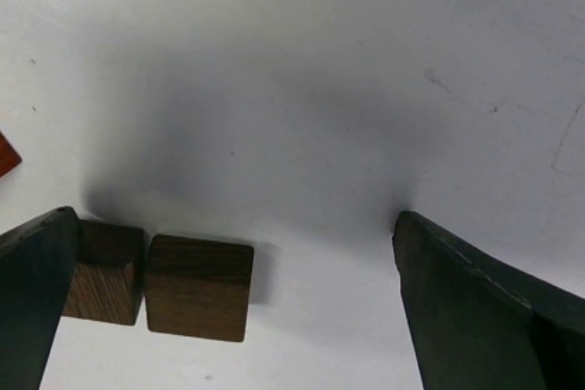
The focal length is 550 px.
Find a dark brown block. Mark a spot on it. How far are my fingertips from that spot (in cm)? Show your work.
Where the fingertips would meet: at (233, 221), depth ≈ 14.9 cm
Dark brown block: at (196, 279), depth ≈ 15.3 cm
Forward = object depth − fingertip depth = 15.3 − 14.9 = 0.4 cm
Right of the fingertips ≈ -1.0 cm
Down from the fingertips ≈ 1.6 cm
Total distance = √(forward² + right² + down²) = √(0.4² + (-1.0)² + 1.6²) = 1.9 cm
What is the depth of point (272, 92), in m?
0.13
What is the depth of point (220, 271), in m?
0.15
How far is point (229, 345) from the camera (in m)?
0.20
